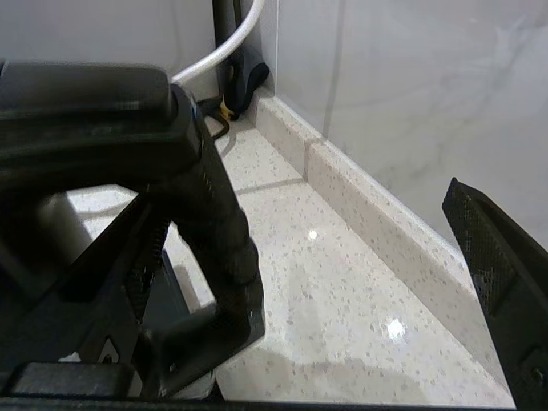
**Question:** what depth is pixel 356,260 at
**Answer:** 0.278 m

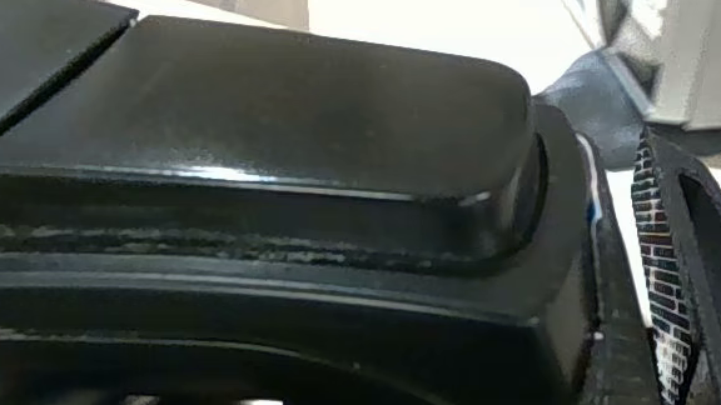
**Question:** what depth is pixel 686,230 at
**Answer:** 0.094 m

